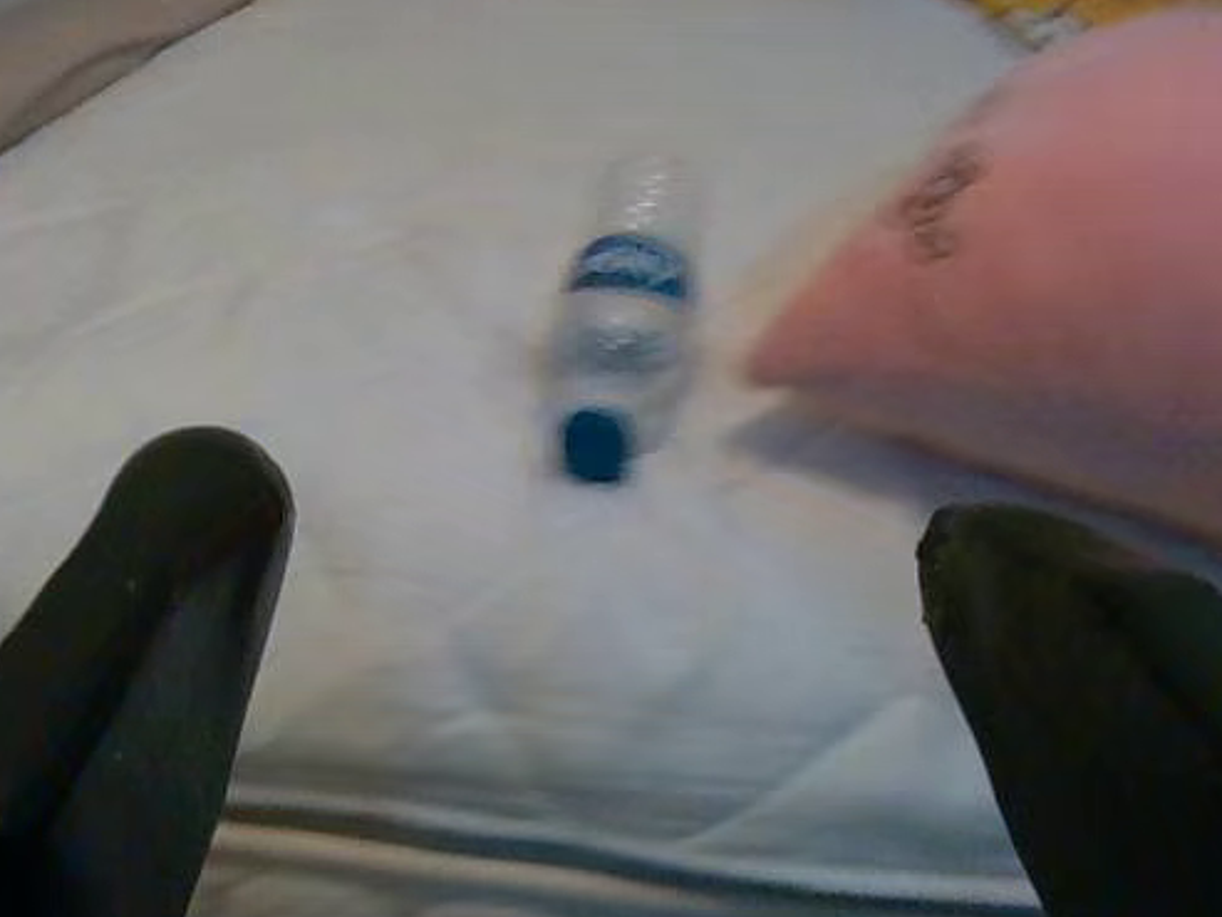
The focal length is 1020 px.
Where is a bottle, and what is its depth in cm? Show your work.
Position in the image: (618, 313)
Endpoints: (554, 317), (693, 326)
Size in pixels = √((693 - 554)² + (326 - 317)²) = 139 px
Physical size ≈ 5.8 cm
Distance = focal length × physical size / size in pixels = 1020 × 5.8 / 139 = 42.6 cm
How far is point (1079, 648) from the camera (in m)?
0.077
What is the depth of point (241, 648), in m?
0.088
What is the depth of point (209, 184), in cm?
61.6
